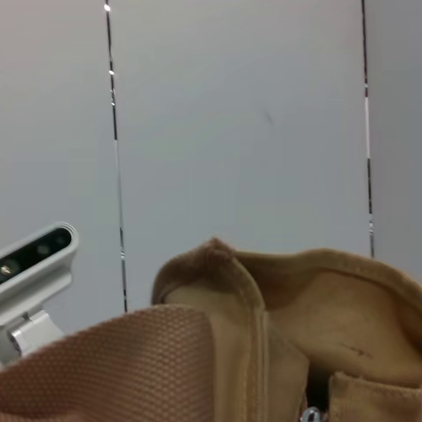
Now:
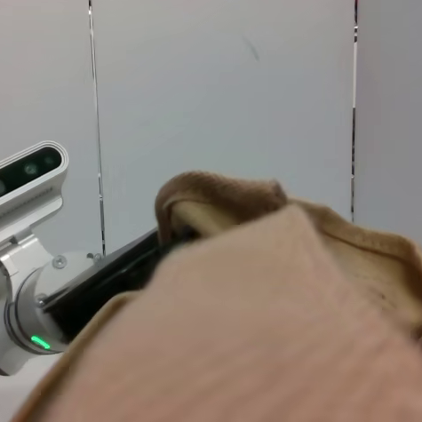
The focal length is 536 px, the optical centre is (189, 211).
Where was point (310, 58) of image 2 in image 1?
[322, 116]
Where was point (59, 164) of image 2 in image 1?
[69, 243]
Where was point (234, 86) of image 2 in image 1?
[249, 145]
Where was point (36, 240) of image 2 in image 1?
[47, 315]
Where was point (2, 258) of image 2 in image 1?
[14, 333]
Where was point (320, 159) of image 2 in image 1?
[337, 213]
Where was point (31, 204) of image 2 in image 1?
[44, 281]
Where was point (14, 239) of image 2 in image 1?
[26, 315]
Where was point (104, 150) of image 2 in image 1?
[124, 210]
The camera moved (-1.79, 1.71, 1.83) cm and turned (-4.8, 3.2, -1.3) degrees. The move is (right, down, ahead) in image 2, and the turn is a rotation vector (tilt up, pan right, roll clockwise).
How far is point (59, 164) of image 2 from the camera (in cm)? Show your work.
Same point in image 1: (69, 243)
Lens distortion: small
Corrected for the turn = (69, 243) rotated by (4.8, -3.2, 1.3) degrees = (37, 195)
Shift in y = 195 - 164 = 31 px
Pixels from centre = 195 - 211 = -16 px
Depth = (focal length × move down - pixels from centre × move ahead) / shift = (536 × 1.71 - (-16) × 1.83) / 31 = (916.56 - (-29.28)) / 31 = 945.84 / 31 = 30.5 cm
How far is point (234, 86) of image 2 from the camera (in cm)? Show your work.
Same point in image 1: (249, 145)
Lens distortion: small
Corrected for the turn = (249, 145) rotated by (4.8, -3.2, 1.3) degrees = (221, 100)
Shift in y = 100 - 86 = 14 px
Pixels from centre = 100 - 211 = -111 px
Depth = (focal length × move down - pixels from centre × move ahead) / shift = (536 × 1.71 - (-111) × 1.83) / 14 = (916.56 - (-203.13)) / 14 = 1119.69 / 14 = 80.0 cm
